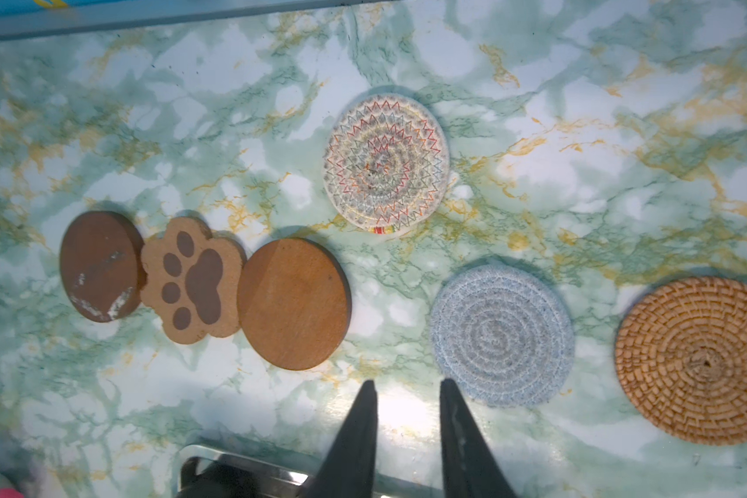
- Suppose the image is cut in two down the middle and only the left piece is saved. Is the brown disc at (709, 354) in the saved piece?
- no
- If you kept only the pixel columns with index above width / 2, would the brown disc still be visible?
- yes
